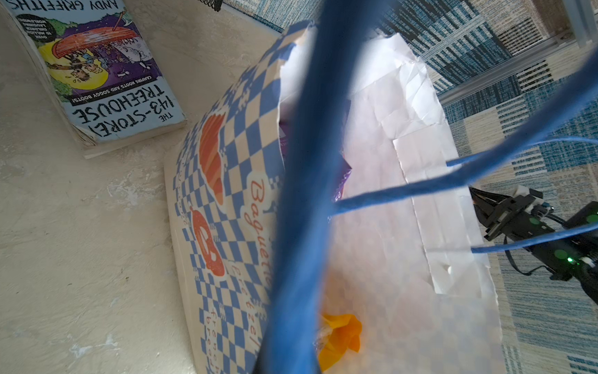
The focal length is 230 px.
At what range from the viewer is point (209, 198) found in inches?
6.59

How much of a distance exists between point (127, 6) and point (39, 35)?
13.8cm

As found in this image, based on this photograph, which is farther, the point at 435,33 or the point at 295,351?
the point at 435,33

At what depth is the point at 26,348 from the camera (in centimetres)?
21.0

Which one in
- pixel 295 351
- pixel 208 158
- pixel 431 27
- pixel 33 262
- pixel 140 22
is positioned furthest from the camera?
pixel 431 27

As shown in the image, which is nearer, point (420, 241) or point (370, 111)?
point (370, 111)

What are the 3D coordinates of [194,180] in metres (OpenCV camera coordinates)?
(-0.088, -0.005, 0.188)

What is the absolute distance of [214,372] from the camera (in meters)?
0.23

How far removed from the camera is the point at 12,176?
22.7 cm

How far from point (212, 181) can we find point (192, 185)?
0.05m

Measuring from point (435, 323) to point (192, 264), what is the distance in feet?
0.87

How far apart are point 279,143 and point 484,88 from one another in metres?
0.93

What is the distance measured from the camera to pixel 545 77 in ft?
2.15

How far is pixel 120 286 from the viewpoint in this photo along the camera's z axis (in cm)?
26.2

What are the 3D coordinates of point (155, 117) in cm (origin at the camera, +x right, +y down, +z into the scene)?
(-19.4, -8.8, 30.1)

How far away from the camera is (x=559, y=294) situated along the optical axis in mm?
603

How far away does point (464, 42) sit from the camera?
63.6cm
